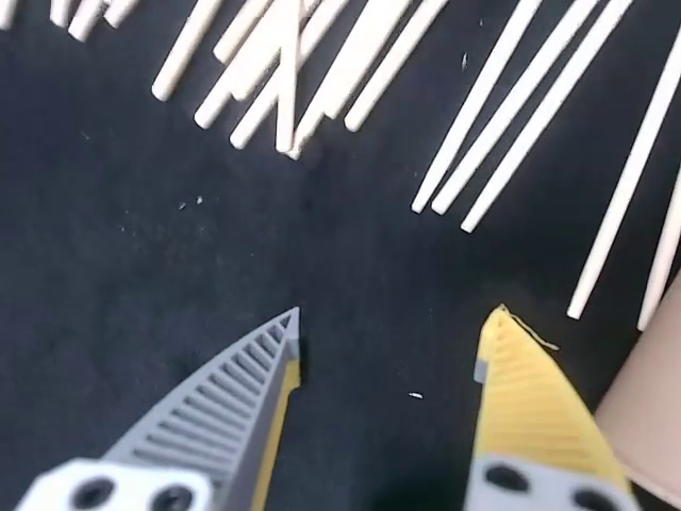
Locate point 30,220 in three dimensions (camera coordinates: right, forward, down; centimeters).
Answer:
(-12.2, 19.8, -1.1)

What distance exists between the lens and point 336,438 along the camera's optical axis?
0.205m

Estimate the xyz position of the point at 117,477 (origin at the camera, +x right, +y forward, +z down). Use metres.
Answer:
(-0.031, 0.072, 0.034)

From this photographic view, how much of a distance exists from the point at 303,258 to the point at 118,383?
3.81 inches

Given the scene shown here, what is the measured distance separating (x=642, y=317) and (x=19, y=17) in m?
0.266

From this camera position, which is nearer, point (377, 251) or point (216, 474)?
point (216, 474)

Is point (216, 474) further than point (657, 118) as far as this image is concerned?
No

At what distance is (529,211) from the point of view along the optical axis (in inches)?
7.26

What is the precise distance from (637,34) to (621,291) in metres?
0.094

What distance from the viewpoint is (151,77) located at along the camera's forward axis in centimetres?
18.5

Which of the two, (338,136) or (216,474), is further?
(338,136)

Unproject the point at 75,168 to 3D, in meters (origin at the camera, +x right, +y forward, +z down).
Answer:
(-0.101, 0.193, -0.032)

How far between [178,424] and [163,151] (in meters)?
0.128

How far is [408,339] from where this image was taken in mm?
196

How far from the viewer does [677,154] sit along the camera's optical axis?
178 mm

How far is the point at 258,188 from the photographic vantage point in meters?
0.190

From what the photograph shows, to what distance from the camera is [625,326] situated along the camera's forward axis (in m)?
0.189

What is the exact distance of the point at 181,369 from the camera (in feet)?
0.669

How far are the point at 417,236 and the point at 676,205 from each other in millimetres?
96

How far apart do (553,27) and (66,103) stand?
0.606 feet

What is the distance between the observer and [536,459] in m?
0.080
